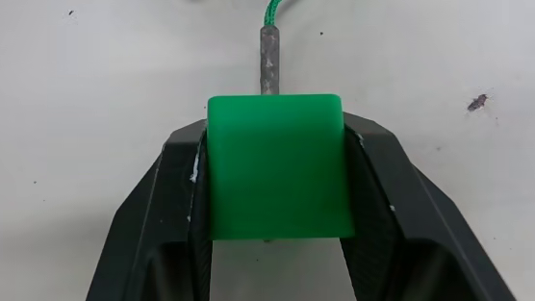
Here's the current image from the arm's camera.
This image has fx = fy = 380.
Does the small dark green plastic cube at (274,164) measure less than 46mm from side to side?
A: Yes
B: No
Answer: A
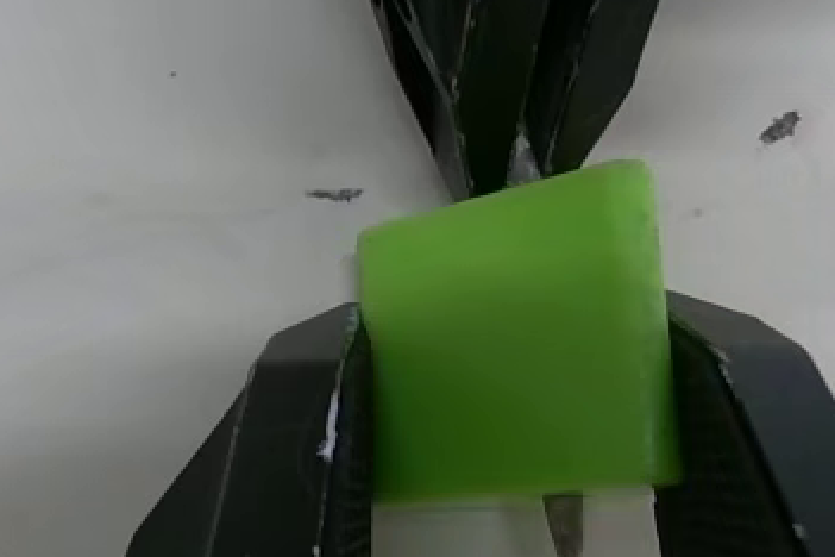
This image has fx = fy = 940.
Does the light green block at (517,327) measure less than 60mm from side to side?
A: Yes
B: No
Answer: A
